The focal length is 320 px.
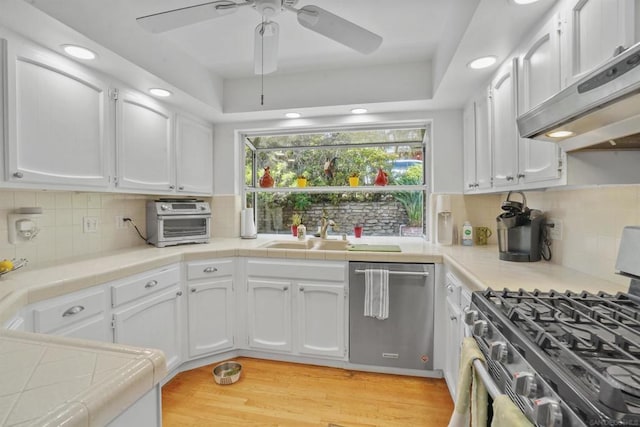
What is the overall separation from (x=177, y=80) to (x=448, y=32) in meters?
1.87

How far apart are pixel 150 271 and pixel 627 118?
237cm

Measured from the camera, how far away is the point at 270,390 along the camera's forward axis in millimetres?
2129

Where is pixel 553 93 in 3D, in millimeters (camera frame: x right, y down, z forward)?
(981, -504, 1336)

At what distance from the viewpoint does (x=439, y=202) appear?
8.84ft

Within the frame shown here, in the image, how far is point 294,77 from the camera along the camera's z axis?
2754 millimetres

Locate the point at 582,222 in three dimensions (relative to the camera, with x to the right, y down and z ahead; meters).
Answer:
(1.33, 0.05, 1.61)

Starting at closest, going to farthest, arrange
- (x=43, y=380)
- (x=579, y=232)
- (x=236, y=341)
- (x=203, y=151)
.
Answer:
(x=43, y=380) < (x=579, y=232) < (x=236, y=341) < (x=203, y=151)

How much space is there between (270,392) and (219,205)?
1.83 m

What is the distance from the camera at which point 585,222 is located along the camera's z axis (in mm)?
1591

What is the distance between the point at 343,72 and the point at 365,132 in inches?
25.8

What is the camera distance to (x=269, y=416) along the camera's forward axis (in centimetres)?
187

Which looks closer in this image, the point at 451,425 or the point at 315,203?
the point at 451,425

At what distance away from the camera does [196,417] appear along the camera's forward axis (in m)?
1.86

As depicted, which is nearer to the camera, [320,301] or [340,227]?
[320,301]

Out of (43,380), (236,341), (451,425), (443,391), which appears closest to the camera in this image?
(43,380)

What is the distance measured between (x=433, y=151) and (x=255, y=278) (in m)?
1.87

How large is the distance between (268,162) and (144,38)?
5.24 ft

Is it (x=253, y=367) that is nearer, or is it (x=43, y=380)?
(x=43, y=380)

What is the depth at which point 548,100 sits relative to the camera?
1062 millimetres

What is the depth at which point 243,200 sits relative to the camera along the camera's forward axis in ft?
11.0

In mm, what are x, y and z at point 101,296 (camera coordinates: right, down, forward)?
(-1135, 431, 1651)

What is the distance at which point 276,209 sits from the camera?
3395mm
